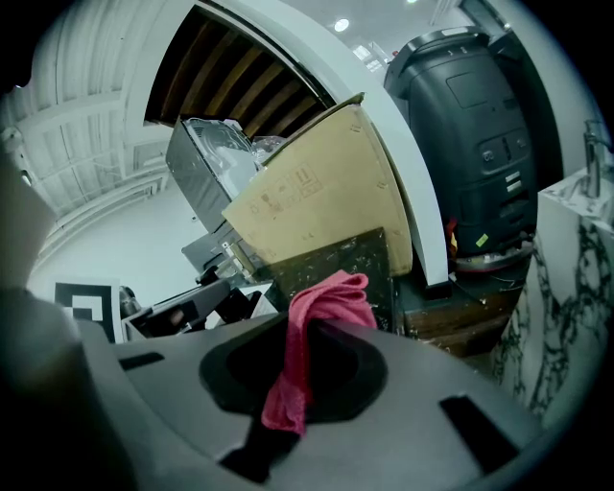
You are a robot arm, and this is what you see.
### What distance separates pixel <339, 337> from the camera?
Around 7.1 cm.

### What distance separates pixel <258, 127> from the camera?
Around 146.9 cm.

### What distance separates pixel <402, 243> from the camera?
Around 33.2 cm.

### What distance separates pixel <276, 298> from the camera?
Around 30.5 cm.

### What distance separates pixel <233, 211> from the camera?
Around 45.6 cm.

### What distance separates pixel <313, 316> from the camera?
Around 9.7 cm.

